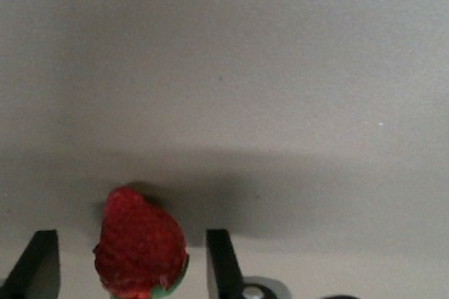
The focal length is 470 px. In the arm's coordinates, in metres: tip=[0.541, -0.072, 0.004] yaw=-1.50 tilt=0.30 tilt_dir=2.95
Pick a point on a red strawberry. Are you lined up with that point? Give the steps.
Red strawberry: pixel (140, 250)
Where the gripper would land: (132, 253)
Gap right in the picture ~ 0.004 m
Gap up in the picture ~ 0.013 m
Picture right, in the arm's axes = (cos(yaw), sin(yaw)) = (cos(-1.50), sin(-1.50)) = (0.071, -0.997)
Picture up, in the arm's axes = (-sin(yaw), cos(yaw)) = (0.997, 0.071)
Move = gap right * picture right + gap up * picture up = 0.004 * (0.071, -0.997) + 0.013 * (0.997, 0.071) = (0.013, -0.003) m
Goal = tip + move = (0.541, -0.072) + (0.013, -0.003) = (0.554, -0.075) m
Distance to move = sqrt(0.013**2 + (-0.003)**2) = 0.013 m
Lined up (within 0.02 m)? 0.013 < 0.02, so yes
